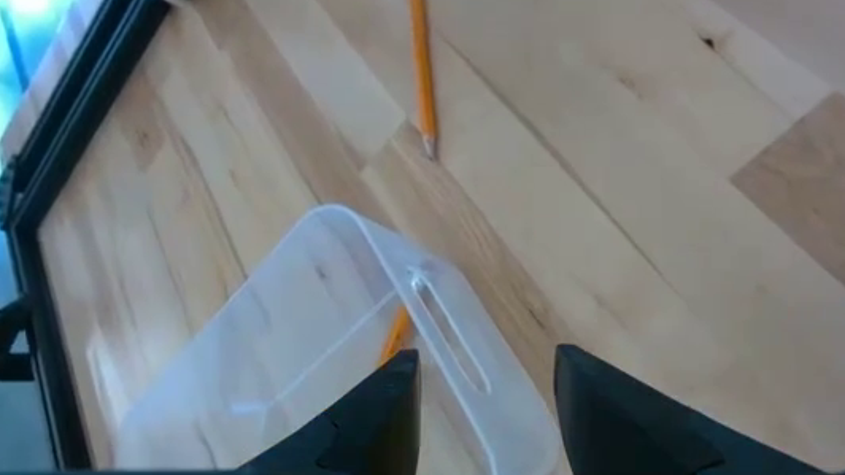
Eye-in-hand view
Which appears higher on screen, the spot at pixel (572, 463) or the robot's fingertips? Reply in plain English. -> In the shot, the robot's fingertips appear higher than the spot at pixel (572, 463).
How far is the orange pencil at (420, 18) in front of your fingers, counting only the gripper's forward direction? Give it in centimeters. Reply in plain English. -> The orange pencil at (420, 18) lies ahead of the gripper tips, along the gripper axis, by 24 centimeters.
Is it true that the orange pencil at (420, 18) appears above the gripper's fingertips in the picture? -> Yes.
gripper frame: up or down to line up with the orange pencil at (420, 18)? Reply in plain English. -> In gripper coordinates, the vertical direction toward the orange pencil at (420, 18) is up.
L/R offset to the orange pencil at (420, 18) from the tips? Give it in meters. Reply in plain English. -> Seen from the wrist camera, the orange pencil at (420, 18) is offset from the fingertips by 0.02 meters to the left.
